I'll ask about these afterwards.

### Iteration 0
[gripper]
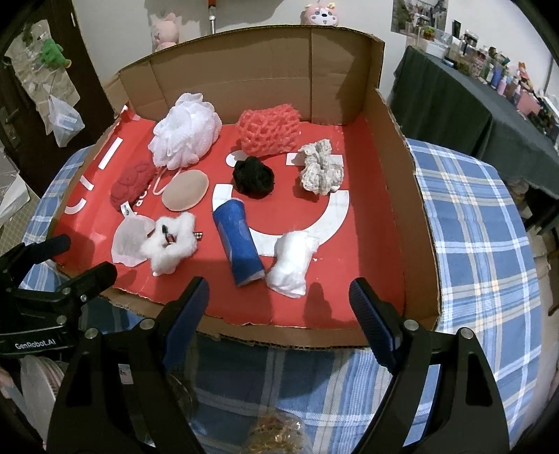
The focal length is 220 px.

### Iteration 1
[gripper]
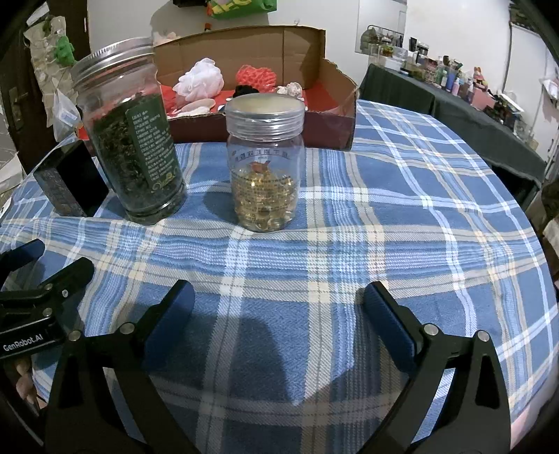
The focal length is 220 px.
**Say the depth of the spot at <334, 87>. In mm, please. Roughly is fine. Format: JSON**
{"estimate_mm": 233}

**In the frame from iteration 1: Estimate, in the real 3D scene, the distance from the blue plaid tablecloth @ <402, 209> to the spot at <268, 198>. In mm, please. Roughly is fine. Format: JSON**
{"estimate_mm": 107}

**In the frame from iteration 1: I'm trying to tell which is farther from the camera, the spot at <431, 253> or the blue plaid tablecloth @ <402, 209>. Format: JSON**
{"estimate": "blue plaid tablecloth @ <402, 209>"}

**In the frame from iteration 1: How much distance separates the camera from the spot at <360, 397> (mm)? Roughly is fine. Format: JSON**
{"estimate_mm": 71}

